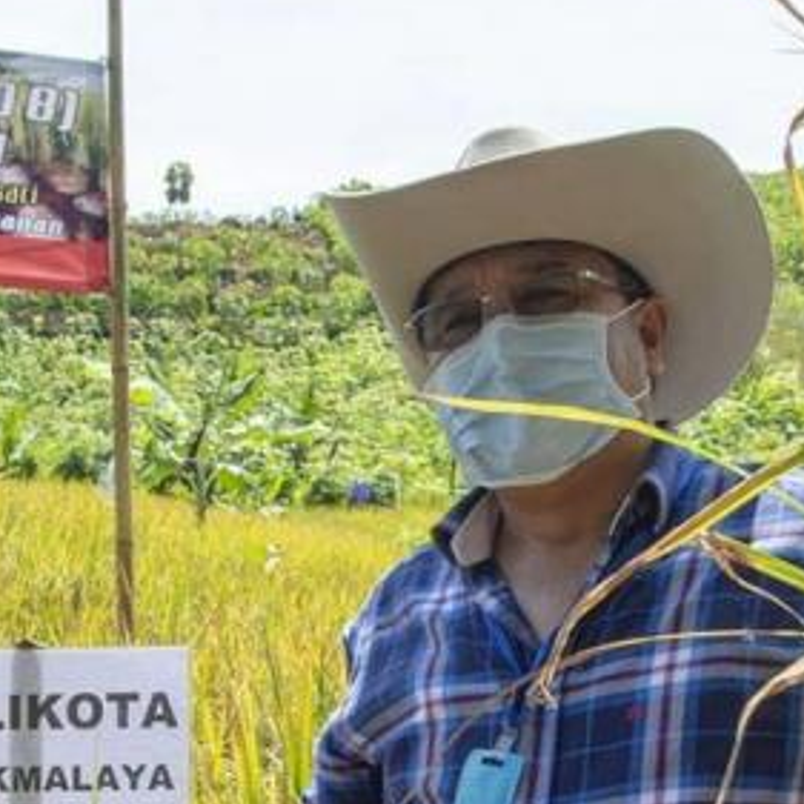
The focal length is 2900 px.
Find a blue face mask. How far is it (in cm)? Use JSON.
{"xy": [530, 381], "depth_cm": 191.5}
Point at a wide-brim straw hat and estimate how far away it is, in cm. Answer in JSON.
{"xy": [602, 210], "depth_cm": 200.0}
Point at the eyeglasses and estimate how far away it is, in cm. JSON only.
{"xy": [516, 298], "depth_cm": 197.5}
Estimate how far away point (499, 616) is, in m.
1.916
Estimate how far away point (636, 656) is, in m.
1.841
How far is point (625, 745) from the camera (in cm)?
182.5
